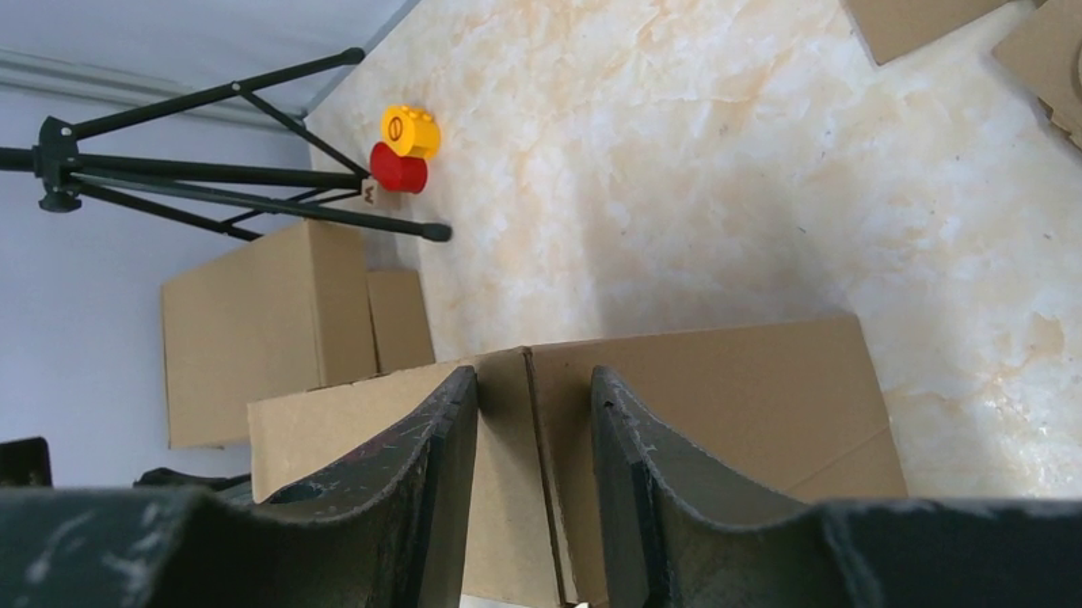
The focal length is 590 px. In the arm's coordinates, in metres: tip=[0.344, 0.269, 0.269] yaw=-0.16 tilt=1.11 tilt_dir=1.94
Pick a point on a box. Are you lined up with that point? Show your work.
Box: pixel (735, 388)
Spot straight below the gripper: (535, 378)
Error right in the image ≈ 0.013 m
Error up in the image ≈ -0.009 m
Image right, in the arm's axes = (cos(yaw), sin(yaw)) = (cos(-0.16), sin(-0.16)) = (0.987, -0.159)
Image up, in the arm's axes = (-sin(yaw), cos(yaw)) = (0.159, 0.987)
Move = error right × image right + error up × image up = 0.013 × (0.987, -0.159) + (-0.009) × (0.159, 0.987) = (0.011, -0.011) m
Target = tip + move = (0.344, 0.269) + (0.011, -0.011) = (0.355, 0.258) m
Length of the move = √(0.011² + (-0.011)²) = 0.016 m
Lined up (within 0.02 m)? 0.016 < 0.02, so yes
